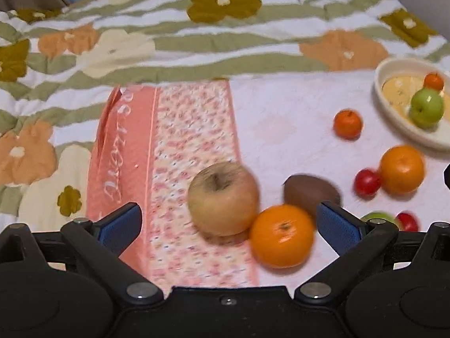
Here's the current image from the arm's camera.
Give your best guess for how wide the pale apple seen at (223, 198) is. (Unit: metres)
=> Approximately 0.069 metres.
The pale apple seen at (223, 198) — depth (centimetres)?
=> Approximately 25.6 centimetres.
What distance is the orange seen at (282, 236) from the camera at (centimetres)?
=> Approximately 24.2 centimetres.
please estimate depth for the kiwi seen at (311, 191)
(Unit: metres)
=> Approximately 0.281 metres.
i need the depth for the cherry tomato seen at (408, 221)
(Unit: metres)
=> Approximately 0.259 metres.
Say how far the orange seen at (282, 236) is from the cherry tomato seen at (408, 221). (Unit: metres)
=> Approximately 0.144 metres.
